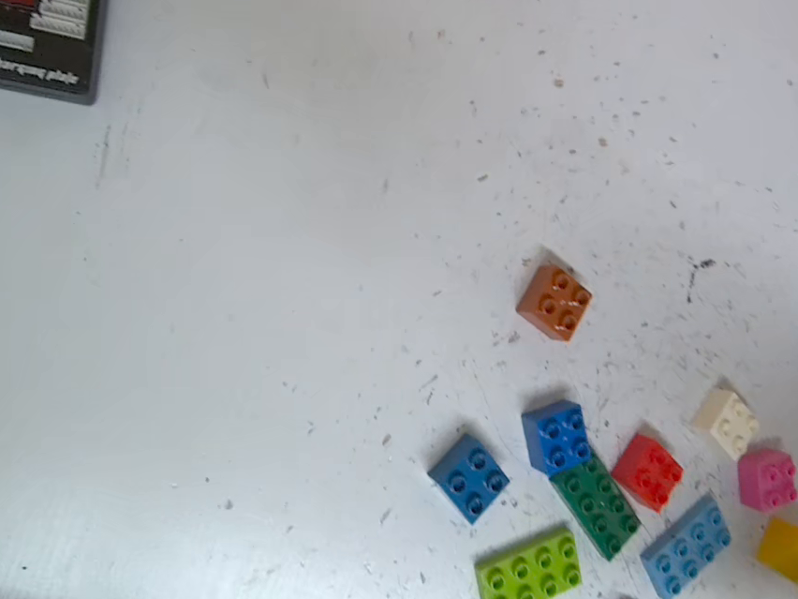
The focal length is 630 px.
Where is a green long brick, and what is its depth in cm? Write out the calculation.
Position in the image: (532, 570)
Edges: (481, 596), (576, 554)
Size in pixels = √((576 - 481)² + (596 - 554)²) = 104 px
Real size ≈ 6.2 cm
Distance from the camera = focal length × real size / size in pixels = 630 × 6.2 / 104 = 37.6 cm
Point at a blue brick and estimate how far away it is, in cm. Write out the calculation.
Position in the image: (695, 539)
Edges: (652, 581), (721, 516)
Size in pixels = √((721 - 652)² + (581 - 516)²) = 95 px
Real size ≈ 6.3 cm
Distance from the camera = focal length × real size / size in pixels = 630 × 6.3 / 95 = 41.8 cm
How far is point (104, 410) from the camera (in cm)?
29.6
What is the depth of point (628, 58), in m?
0.407
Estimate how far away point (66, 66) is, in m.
0.276
